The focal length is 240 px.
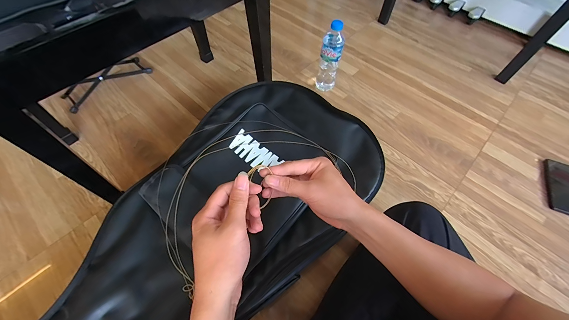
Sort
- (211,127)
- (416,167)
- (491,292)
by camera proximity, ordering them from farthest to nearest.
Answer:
(416,167) > (211,127) > (491,292)

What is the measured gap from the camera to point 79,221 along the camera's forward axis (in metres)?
0.576

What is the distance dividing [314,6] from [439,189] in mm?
989

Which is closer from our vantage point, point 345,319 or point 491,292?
point 491,292

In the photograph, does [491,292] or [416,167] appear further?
[416,167]

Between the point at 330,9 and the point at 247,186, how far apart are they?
3.716ft

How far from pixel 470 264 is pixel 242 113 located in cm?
49.1

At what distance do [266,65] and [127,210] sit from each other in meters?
0.480

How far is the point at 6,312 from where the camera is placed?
1.557 ft

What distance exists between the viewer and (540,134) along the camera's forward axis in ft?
2.409

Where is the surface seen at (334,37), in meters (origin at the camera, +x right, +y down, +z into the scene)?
(0.141, -0.349, 0.691)

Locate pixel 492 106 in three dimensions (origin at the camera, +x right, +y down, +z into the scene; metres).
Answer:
(0.675, -0.175, 0.790)

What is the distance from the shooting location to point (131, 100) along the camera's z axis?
78.4cm

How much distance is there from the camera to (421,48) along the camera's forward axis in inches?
37.41

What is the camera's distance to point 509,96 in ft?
2.678

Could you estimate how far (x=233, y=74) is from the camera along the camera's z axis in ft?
2.819

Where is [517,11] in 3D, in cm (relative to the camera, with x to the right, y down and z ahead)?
(89.2, -57.0, 93.3)

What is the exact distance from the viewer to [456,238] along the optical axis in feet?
1.390

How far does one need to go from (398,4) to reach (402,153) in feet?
2.659

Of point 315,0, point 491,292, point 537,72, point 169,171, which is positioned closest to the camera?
point 491,292

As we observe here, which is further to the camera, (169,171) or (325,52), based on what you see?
(325,52)

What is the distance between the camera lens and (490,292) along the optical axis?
0.298 metres

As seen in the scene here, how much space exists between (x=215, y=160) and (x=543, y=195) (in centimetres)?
82.2
